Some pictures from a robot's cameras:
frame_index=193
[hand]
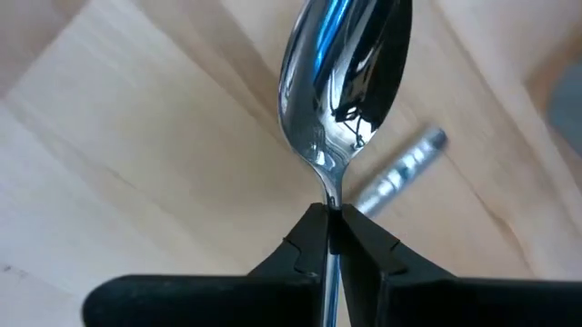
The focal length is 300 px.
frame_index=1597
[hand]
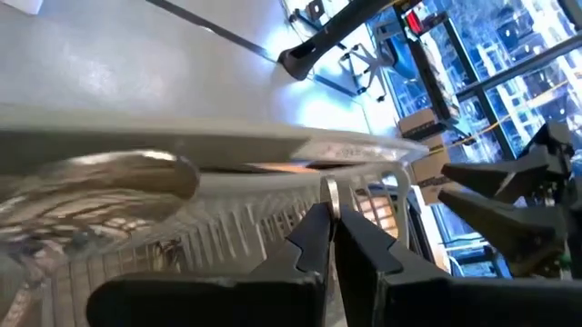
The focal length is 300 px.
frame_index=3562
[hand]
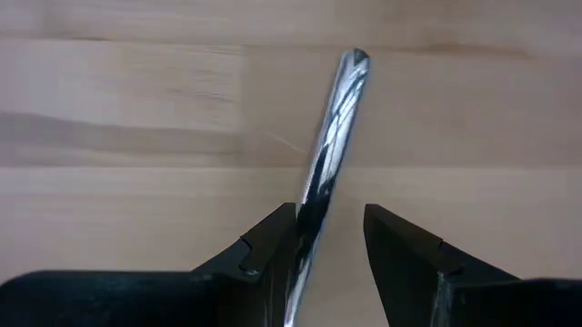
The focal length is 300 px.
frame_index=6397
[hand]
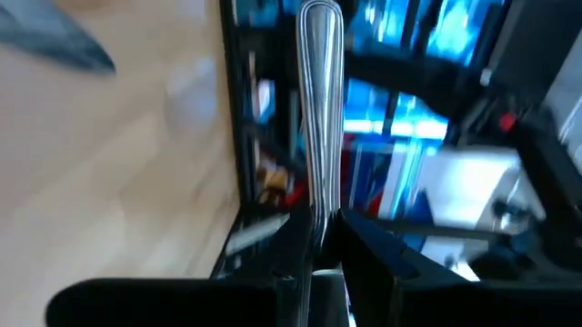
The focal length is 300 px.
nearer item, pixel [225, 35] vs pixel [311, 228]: pixel [311, 228]
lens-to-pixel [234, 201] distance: 57 centimeters
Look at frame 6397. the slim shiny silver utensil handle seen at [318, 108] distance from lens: 10 centimeters
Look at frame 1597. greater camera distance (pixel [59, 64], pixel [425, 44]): pixel [425, 44]
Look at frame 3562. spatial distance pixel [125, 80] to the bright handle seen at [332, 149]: 8 centimeters
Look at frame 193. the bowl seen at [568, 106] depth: 13 centimeters
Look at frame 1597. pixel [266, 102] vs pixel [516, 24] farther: pixel [516, 24]
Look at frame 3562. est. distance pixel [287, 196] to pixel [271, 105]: 4 centimeters
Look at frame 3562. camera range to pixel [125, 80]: 11 centimeters
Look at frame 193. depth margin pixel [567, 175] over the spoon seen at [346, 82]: 6 centimeters
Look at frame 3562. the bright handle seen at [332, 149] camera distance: 12 centimeters
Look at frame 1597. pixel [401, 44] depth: 281 centimeters
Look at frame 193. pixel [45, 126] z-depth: 9 centimeters
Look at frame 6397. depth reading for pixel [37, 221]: 18 centimeters
